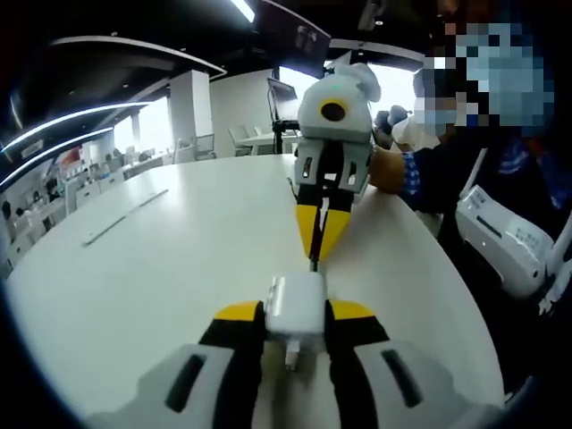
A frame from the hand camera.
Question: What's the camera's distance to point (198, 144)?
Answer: 133.0 in.

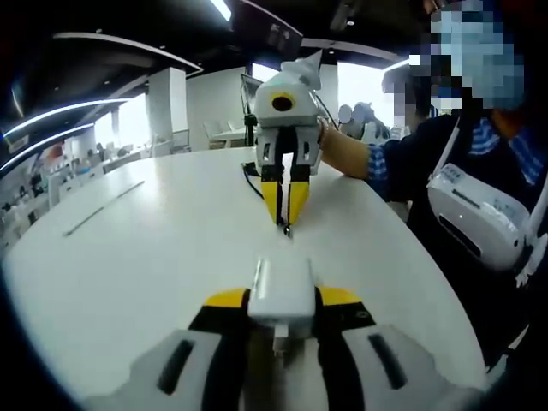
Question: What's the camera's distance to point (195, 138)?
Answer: 182.3 in.

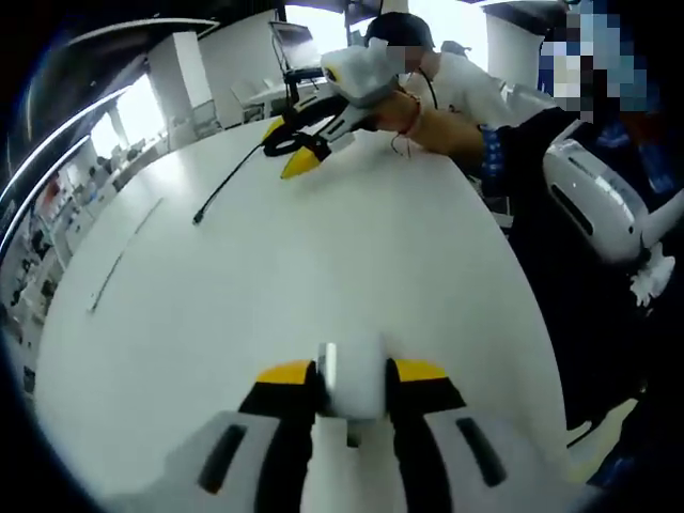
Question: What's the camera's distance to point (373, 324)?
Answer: 5.7 in.

